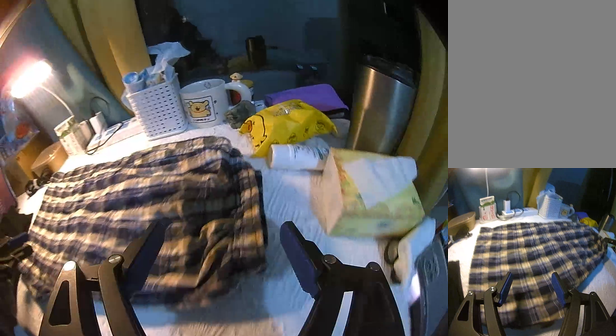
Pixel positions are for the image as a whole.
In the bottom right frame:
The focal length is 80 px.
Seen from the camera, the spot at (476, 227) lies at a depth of 27.5 centimeters.
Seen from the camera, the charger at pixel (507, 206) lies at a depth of 33.5 centimeters.
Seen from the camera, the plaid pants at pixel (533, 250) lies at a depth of 20.3 centimeters.
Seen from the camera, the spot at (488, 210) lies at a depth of 27.6 centimeters.
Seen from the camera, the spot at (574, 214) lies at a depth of 42.4 centimeters.
